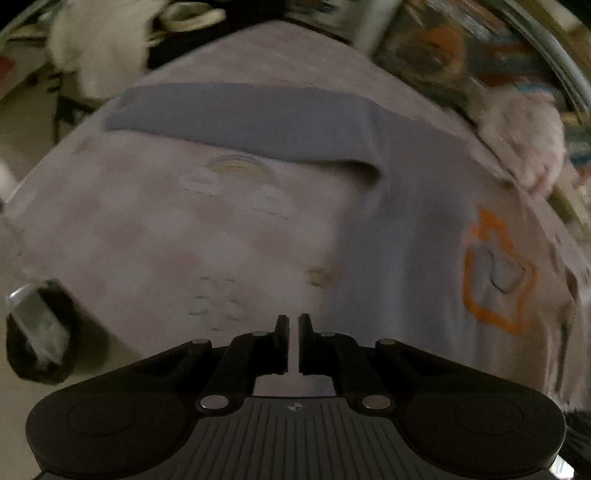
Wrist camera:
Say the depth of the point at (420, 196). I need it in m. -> 0.271 m.
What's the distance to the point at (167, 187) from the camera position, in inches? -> 8.1 in.
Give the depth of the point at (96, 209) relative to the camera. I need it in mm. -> 180 mm.
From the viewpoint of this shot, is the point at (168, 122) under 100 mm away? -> No.
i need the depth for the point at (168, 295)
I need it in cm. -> 17.3 cm.
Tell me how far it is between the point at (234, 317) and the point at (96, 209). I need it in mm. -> 145 mm.
